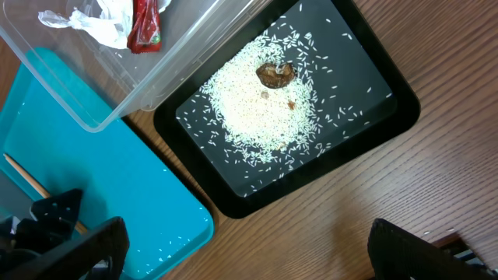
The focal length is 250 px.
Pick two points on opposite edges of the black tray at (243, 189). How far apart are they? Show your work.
Real size ≈ 28.4 cm
Edge pixels: (187, 167), (377, 40)
Size in the image = √((377 - 187)² + (167 - 40)²) = 229 px
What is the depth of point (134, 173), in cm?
42.4
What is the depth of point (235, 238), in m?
0.414
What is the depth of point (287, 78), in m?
0.300
